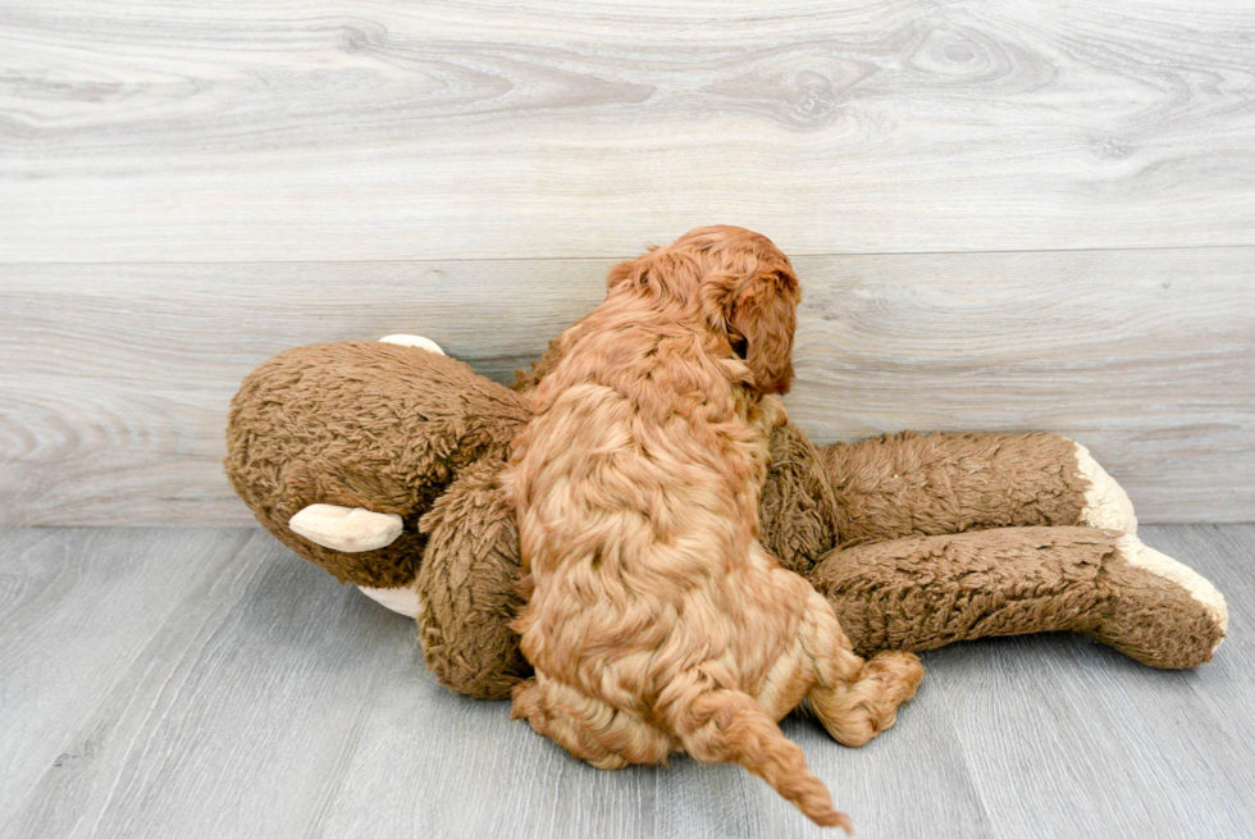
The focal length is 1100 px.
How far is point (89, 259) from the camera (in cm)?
78.9
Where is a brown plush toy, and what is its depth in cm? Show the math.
Location: (824, 513)
Edges: (232, 459), (1215, 589)
Size in the image = sqrt((1215 - 232)^2 + (589 - 459)^2) = 992 px
Physical size: about 62.0 cm
Distance = focal length * physical size / size in the image = 1100 * 62.0 / 992 = 68.8 cm
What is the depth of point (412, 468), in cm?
66.7
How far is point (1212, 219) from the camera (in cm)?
74.9
